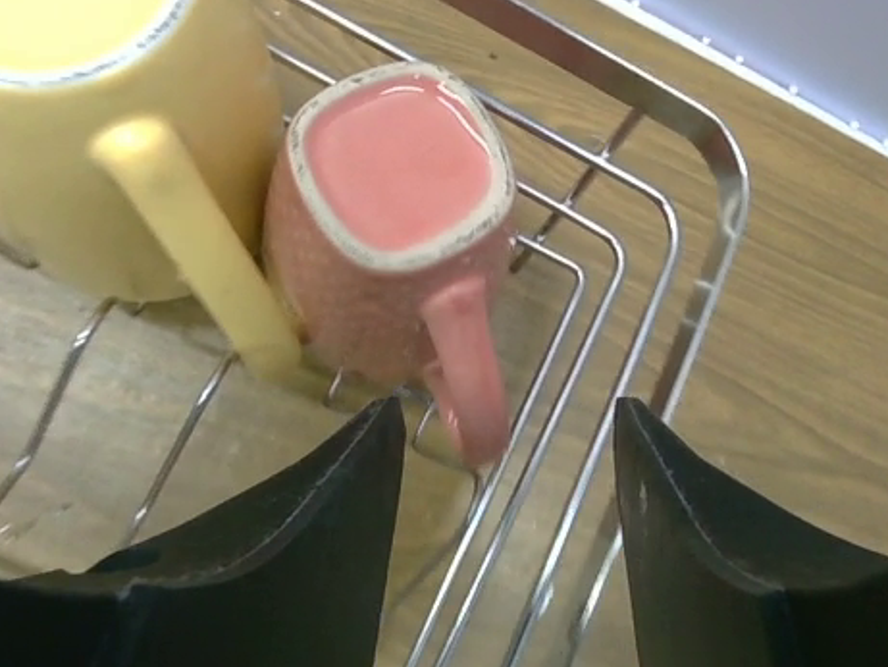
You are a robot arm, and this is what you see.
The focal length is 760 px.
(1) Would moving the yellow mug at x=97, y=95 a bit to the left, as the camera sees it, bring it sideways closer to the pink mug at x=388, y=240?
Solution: No
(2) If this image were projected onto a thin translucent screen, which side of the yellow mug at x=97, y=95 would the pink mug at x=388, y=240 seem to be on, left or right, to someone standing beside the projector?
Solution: Right
